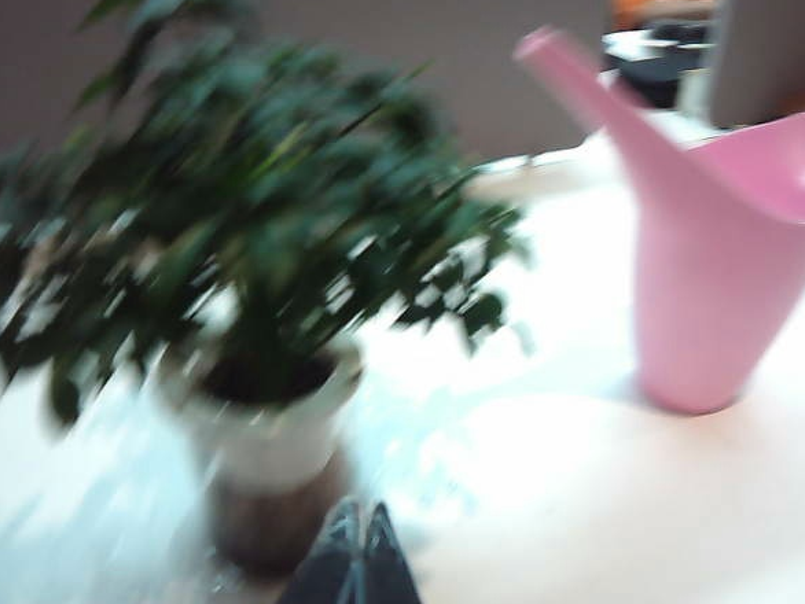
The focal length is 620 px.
Operator: Looking at the gripper, is the plant near (290, 179) off to its left or its right?
Robot: Left.
Operator: Give the up/down error between the gripper's forward axis and the plant near (290, 179), measured in the wrist camera view.
Robot: Up 1.5 cm.
Operator: Robot self-check: advance 5 cm in gripper direction; still short of the plant near (290, 179)?
Robot: Yes.
